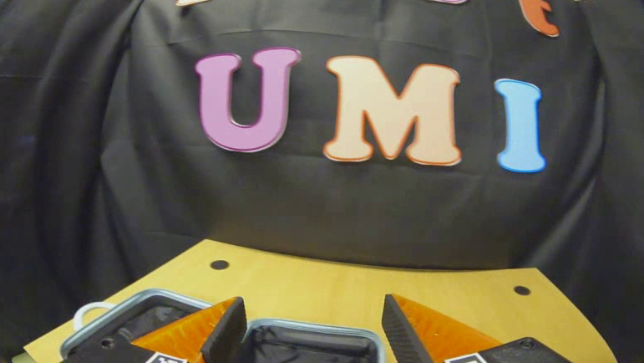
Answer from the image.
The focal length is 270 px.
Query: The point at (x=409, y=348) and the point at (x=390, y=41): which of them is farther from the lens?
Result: The point at (x=390, y=41).
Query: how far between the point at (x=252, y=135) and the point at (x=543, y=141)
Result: 80.1 cm.
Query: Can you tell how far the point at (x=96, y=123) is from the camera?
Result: 63.2 cm.
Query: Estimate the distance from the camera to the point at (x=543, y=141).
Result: 53.9 cm.
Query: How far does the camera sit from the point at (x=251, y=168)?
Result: 70.7 cm.
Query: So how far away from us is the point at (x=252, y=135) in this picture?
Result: 67.7 cm.
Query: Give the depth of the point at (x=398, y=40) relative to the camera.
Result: 57.0 cm.
